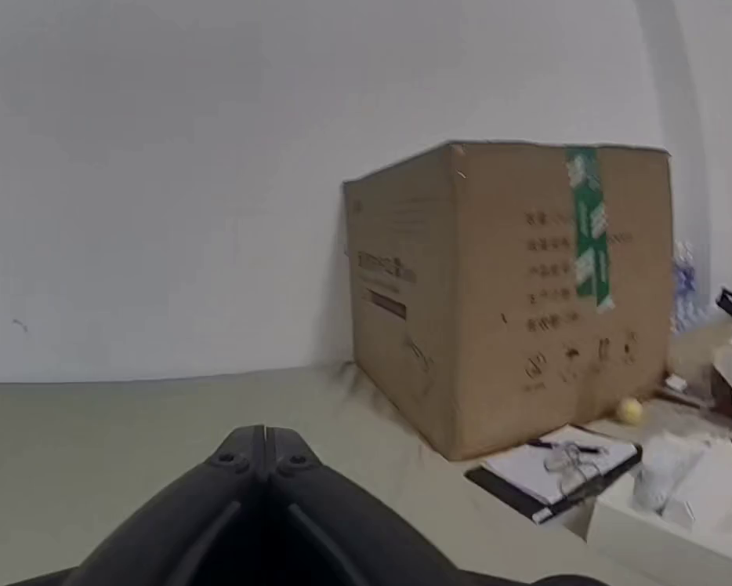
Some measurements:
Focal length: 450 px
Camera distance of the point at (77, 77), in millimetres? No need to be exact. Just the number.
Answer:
921
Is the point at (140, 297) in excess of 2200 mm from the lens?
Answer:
no
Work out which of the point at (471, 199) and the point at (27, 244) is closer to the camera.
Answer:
point at (471, 199)
